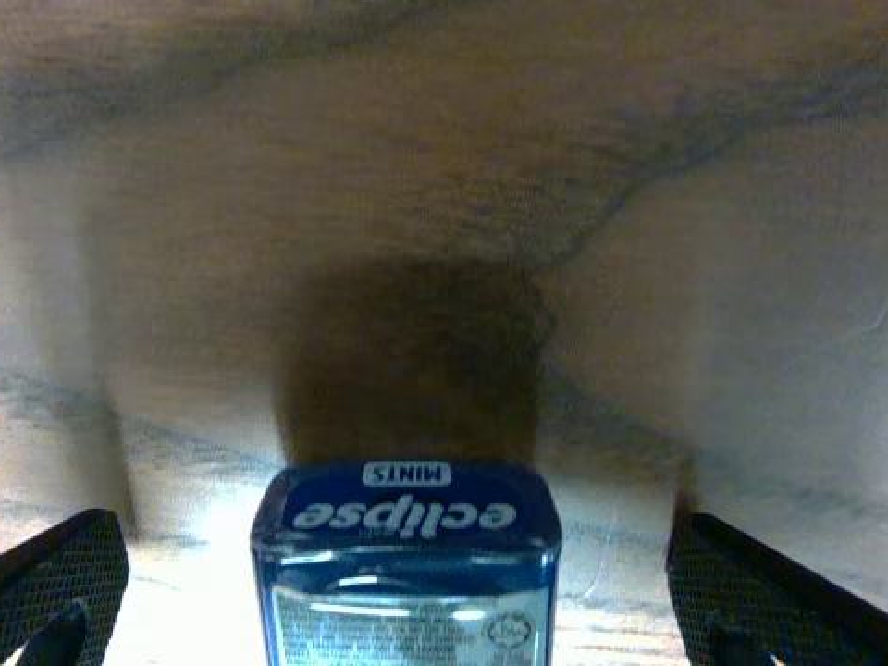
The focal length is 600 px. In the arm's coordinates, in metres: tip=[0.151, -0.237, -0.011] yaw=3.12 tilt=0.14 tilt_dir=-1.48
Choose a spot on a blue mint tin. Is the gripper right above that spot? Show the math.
Blue mint tin: pixel (407, 546)
Spot straight below the gripper: (385, 545)
Offset right in the image: about 0.003 m
Offset up in the image: about 0.014 m
Image right, in the arm's axes = (cos(yaw), sin(yaw)) = (cos(3.12), sin(3.12)) = (-1.000, 0.022)
Image up, in the arm's axes = (-sin(yaw), cos(yaw)) = (-0.022, -1.000)
Move = offset right * image right + offset up * image up = 0.003 * (-1.000, 0.022) + 0.014 * (-0.022, -1.000) = (-0.003, -0.014) m
Target = tip + move = (0.151, -0.237) + (-0.003, -0.014) = (0.148, -0.251) m
Distance to move = sqrt((-0.003)^2 + (-0.014)^2) = 0.014 m
Lined up (within 0.02 m)? 0.014 < 0.02, so yes
